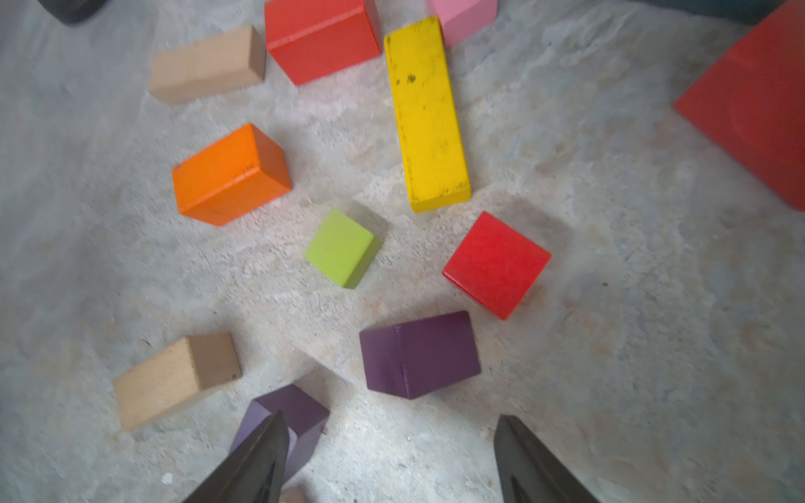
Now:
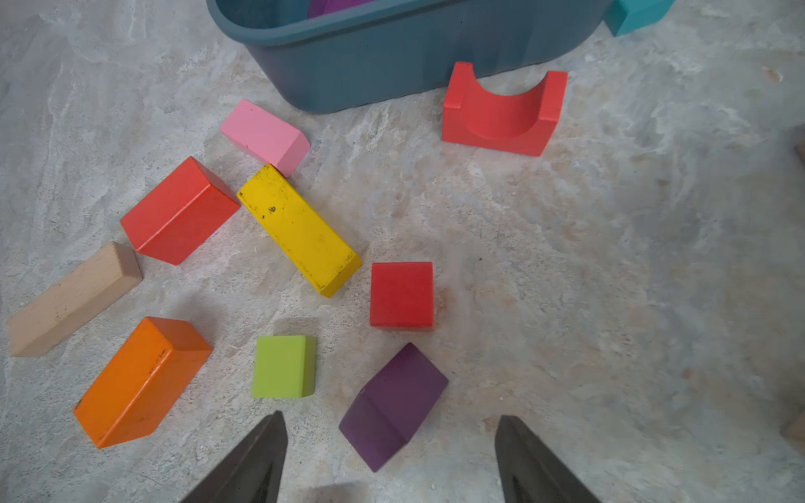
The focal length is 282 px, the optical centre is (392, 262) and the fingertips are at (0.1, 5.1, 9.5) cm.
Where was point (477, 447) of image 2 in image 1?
[468, 442]
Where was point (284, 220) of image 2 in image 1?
[417, 100]
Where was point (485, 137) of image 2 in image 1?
[741, 135]
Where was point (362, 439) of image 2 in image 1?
[372, 358]
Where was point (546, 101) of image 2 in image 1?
out of view
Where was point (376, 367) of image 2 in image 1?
[421, 309]
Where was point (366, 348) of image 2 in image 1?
[422, 285]
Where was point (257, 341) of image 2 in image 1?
[330, 209]
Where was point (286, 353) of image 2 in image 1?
[349, 239]
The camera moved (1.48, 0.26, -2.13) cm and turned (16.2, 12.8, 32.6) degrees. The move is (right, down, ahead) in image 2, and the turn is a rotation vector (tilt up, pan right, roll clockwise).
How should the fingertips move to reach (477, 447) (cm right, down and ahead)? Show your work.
Same point in image 1: (468, 442)
Lens distortion: small, but non-square pixels can throw off triangulation
Estimated depth ≈ 14.1 cm
Right of the camera ≈ 4.3 cm
Down from the camera ≈ 8.6 cm
Offset = (right, down, depth) - fingertips = (4.3, 8.6, 14.1) - (0.1, 5.1, 9.5) = (4.2, 3.5, 4.6) cm
Between the fingers? no
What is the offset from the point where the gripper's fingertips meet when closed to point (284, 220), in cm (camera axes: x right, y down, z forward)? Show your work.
Same point in image 1: (417, 100)
Lens distortion: small
With the camera's turn undone = (417, 100) rotated by (-16.2, -12.8, -32.6) degrees = (293, 214)
Parallax in x = 293 - 284 = 9 px, too small to triangulate
Estimated depth ≈ 17.4 cm
Right of the camera ≈ -6.6 cm
Down from the camera ≈ -2.4 cm
Offset = (right, down, depth) - fingertips = (-6.6, -2.4, 17.4) - (0.1, 5.1, 9.5) = (-6.7, -7.5, 7.9) cm
Between the fingers? no
